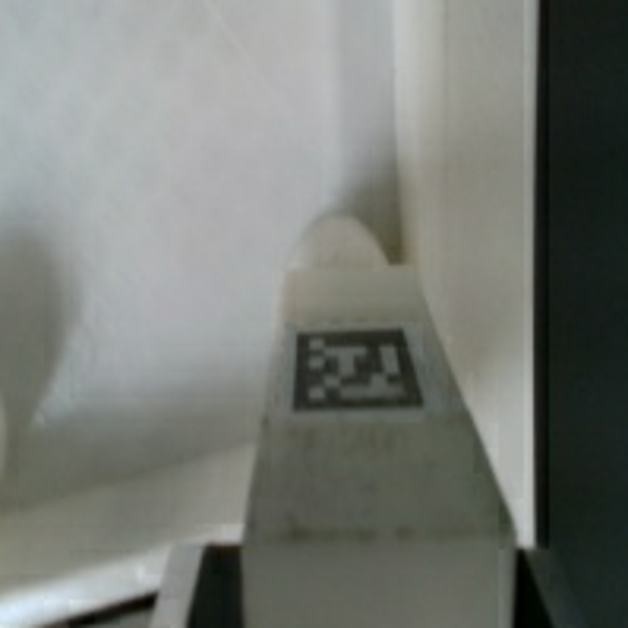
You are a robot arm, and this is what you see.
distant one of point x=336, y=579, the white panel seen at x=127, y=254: The white panel seen at x=127, y=254.
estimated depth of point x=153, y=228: 14 centimetres.
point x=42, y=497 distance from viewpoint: 15 centimetres.
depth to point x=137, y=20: 13 centimetres.
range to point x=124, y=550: 14 centimetres.
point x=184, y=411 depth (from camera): 15 centimetres.
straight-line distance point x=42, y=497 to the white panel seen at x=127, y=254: 5 centimetres.
